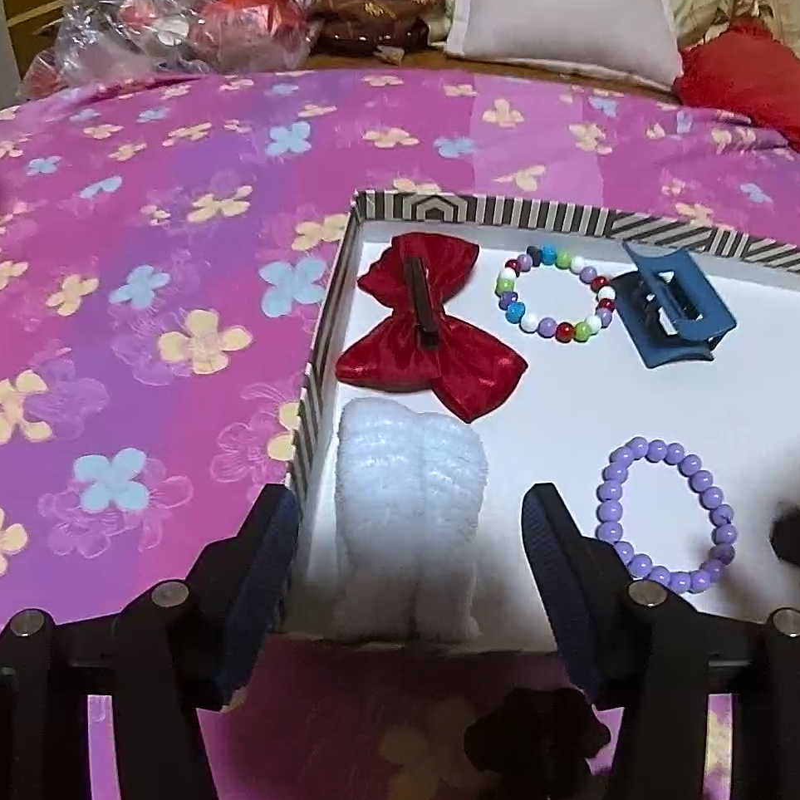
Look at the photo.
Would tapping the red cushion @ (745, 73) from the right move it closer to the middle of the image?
Yes.
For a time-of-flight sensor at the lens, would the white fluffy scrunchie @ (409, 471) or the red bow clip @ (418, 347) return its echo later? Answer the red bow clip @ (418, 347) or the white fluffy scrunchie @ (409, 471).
The red bow clip.
